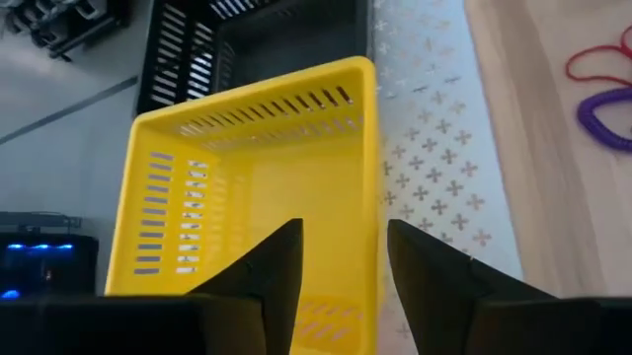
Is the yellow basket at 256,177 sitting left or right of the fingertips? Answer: Left.
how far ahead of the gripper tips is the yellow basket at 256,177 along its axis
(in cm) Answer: ~10.1cm.
